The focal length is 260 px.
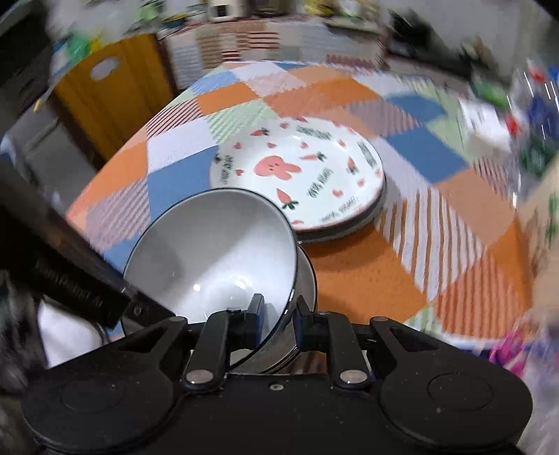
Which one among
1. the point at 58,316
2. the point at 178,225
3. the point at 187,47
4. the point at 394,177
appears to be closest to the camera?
the point at 178,225

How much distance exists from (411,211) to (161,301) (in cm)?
29.1

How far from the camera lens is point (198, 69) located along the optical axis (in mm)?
1375

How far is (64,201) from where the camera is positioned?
106.3 centimetres

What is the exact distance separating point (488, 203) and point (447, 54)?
1.331 m

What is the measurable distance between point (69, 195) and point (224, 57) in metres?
1.206

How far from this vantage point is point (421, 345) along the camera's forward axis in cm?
7.1

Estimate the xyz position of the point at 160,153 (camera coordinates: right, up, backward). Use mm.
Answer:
(-201, 159, -407)

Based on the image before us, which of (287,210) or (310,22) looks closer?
(287,210)

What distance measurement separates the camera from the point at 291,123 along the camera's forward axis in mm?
340

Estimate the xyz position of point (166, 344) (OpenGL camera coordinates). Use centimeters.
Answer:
(-3.5, -3.2, -7.5)

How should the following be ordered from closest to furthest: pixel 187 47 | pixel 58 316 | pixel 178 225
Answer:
pixel 178 225, pixel 58 316, pixel 187 47

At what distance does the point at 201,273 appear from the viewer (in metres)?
0.180

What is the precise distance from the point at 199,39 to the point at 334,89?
1293mm

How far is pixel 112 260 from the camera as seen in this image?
0.951 feet

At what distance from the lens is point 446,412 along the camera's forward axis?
38mm

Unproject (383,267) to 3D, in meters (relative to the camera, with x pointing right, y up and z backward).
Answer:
(0.113, -0.025, -0.257)

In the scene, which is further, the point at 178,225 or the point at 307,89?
the point at 307,89

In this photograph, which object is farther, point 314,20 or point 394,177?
point 314,20

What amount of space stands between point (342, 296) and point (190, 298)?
0.143 m

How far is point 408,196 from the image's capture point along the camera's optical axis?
0.307 metres

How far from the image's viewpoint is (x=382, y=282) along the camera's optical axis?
9.76 inches

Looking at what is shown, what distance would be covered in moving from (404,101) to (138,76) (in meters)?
0.720
